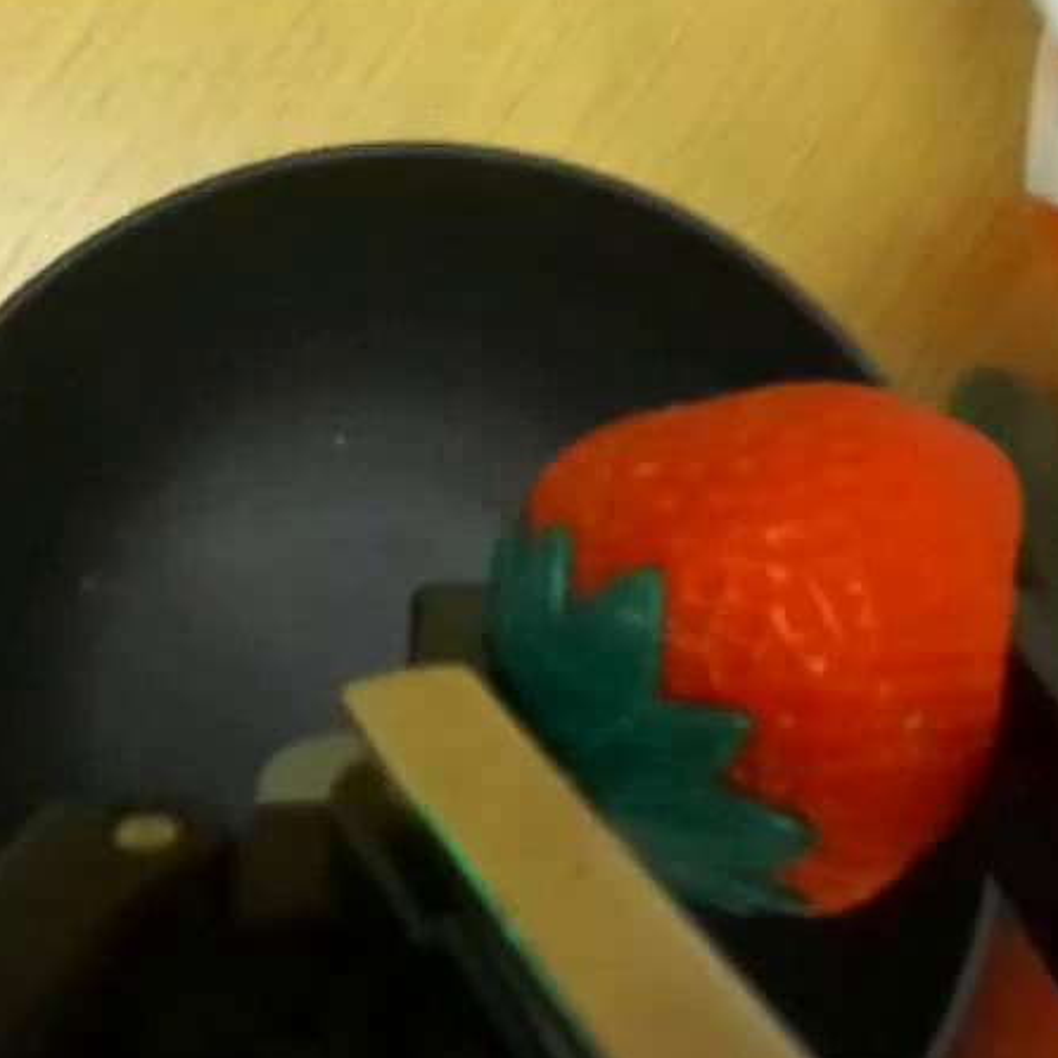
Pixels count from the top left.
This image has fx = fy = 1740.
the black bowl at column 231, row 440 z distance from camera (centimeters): 29.2
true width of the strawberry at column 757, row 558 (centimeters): 4.3
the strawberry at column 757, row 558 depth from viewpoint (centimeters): 14.1
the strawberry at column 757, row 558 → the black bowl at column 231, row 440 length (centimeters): 16.2
